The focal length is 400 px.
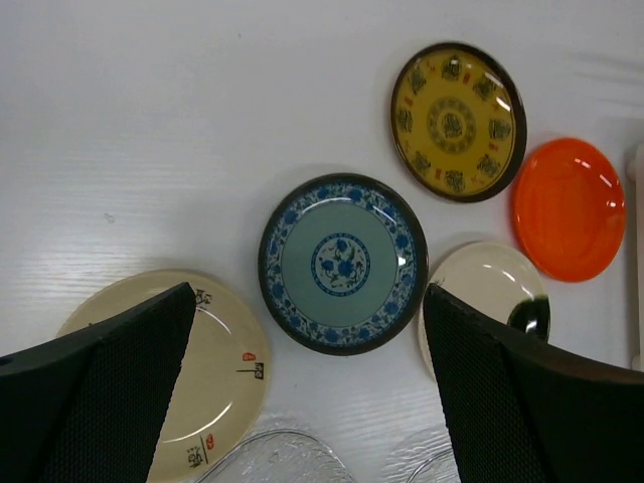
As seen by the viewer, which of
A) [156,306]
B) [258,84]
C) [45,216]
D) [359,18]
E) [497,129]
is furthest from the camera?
[497,129]

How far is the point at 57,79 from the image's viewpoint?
27.8 cm

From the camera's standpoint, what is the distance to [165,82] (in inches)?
11.86

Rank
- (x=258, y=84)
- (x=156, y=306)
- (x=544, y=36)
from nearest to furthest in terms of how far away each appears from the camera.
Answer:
(x=156, y=306), (x=258, y=84), (x=544, y=36)

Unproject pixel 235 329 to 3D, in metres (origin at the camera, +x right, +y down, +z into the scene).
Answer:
(-0.067, 0.066, 0.308)

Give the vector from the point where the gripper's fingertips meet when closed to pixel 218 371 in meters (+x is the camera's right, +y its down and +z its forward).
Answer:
(-0.074, 0.081, 0.156)

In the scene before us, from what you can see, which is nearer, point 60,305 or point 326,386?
point 60,305

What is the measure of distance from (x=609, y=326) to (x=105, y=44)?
56.3cm

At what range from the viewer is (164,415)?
0.388 ft

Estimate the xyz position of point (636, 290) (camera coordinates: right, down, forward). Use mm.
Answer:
(367, 53, 456)

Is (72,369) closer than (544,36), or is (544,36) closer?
(72,369)

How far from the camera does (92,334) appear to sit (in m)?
0.095

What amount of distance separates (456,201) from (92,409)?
33.8 cm

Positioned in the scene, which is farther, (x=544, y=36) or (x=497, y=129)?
(x=544, y=36)

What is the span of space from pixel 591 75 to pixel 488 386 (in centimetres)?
49.7

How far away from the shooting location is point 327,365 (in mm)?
336

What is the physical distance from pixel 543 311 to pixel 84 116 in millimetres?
446

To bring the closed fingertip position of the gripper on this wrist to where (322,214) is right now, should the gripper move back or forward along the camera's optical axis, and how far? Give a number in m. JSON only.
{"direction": "forward", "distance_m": 0.185}

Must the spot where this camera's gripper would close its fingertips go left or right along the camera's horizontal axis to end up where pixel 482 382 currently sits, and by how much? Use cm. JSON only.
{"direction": "right", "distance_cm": 4.4}

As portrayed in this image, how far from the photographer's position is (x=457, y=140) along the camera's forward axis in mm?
381

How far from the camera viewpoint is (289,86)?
0.332 m

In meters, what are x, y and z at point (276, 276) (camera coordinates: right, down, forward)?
(-0.037, 0.025, 0.317)

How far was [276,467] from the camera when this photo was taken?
1.047 feet

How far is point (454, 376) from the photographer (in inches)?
4.38

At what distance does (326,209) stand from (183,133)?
128 millimetres

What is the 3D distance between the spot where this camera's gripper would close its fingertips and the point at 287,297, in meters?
0.176

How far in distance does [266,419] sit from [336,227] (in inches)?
6.58
